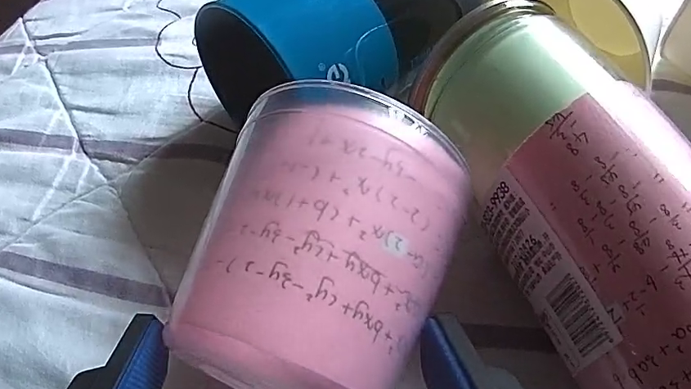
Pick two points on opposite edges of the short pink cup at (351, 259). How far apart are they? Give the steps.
Real span ≈ 5.5 cm
Edge pixels: (214, 204), (436, 294)
Apparent span = √((436 − 214)² + (294 − 204)²) = 240 px
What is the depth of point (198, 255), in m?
0.111
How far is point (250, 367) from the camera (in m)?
0.092
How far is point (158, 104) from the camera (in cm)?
21.3
